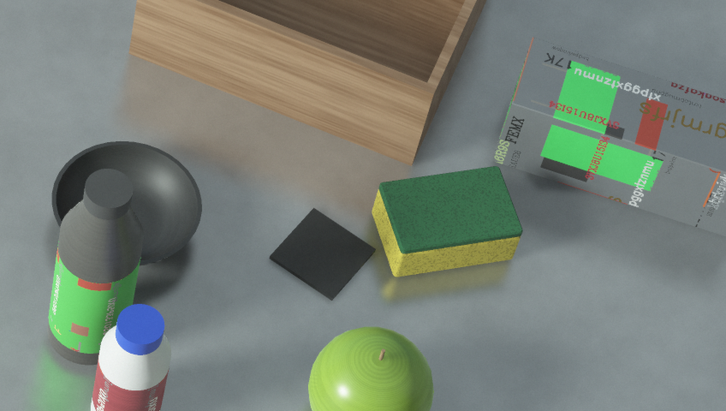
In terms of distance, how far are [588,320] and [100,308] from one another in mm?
358

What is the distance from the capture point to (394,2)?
6.653 ft

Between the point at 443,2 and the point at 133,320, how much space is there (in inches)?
17.64

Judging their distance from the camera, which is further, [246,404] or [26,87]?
[26,87]

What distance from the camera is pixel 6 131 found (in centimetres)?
190.6

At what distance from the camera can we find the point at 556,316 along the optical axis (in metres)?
1.893

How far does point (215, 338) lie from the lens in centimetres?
183.7

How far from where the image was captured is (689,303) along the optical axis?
1918 mm

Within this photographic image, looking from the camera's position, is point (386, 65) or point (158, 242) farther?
point (386, 65)

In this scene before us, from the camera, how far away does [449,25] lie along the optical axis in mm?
2024

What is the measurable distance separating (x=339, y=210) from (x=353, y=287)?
0.065 m

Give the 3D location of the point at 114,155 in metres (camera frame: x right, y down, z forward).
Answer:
(-0.173, -0.035, 1.885)

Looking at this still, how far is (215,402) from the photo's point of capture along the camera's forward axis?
1808mm

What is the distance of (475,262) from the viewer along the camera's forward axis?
1.901 m

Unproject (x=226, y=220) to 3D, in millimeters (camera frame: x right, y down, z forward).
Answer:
(-95, 10, 1894)

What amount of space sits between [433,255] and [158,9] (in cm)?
26.1
